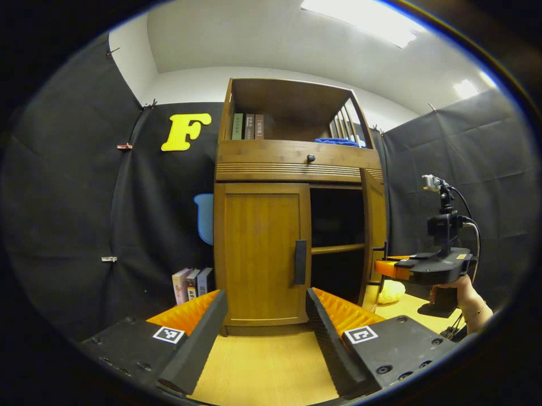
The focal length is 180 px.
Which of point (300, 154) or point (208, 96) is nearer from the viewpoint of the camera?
point (300, 154)

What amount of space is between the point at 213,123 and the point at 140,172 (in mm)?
587

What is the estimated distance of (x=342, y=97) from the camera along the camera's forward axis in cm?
74.9

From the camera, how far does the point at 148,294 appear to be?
77.3 centimetres

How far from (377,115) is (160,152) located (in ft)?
7.222

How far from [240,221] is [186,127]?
0.908 m

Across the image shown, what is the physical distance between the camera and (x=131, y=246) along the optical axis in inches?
31.24

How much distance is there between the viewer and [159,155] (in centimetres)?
91.6

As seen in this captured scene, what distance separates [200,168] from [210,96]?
2.441 feet

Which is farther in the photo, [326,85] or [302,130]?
[302,130]

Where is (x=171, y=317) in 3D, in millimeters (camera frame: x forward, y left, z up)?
(82, 64, -85)

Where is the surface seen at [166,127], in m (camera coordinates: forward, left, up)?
(0.955, 0.685, 0.576)

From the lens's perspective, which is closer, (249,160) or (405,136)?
(249,160)

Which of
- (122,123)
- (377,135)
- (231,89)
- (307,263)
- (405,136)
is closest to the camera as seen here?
(307,263)

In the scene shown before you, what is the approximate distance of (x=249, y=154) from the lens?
0.546m

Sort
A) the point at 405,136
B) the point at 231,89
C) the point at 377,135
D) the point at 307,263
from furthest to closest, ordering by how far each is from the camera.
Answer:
the point at 377,135 → the point at 405,136 → the point at 231,89 → the point at 307,263

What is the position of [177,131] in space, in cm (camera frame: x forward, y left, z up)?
(96.8, 59.6, 52.5)

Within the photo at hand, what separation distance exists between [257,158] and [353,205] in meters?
0.522

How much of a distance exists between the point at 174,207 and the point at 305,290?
81.9 centimetres

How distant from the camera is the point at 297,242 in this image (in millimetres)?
501

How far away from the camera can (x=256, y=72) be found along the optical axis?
140.7 centimetres

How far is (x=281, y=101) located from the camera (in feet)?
2.689

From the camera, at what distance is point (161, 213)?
88.4 cm
